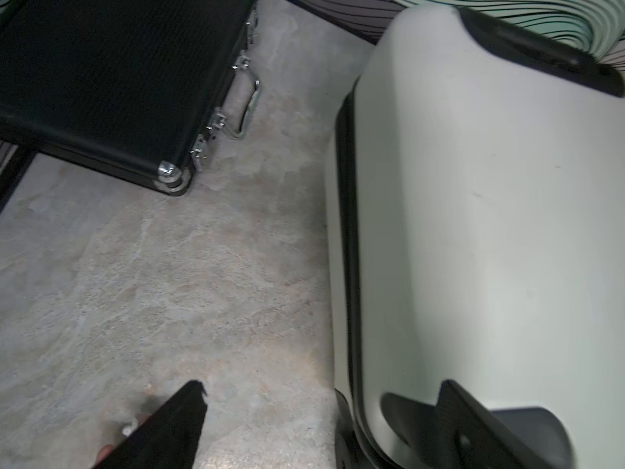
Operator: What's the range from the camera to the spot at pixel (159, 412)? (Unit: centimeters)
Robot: Estimated at 7.5 centimeters.
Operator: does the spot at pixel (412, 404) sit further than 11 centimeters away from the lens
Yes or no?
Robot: Yes.
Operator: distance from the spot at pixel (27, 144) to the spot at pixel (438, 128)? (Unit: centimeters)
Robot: About 39.7 centimeters.
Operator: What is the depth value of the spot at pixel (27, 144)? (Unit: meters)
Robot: 0.284 meters from the camera.
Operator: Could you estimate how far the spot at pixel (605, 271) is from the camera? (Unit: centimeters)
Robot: Depth: 16.3 centimeters.
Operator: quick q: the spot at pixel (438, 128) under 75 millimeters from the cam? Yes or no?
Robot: No.
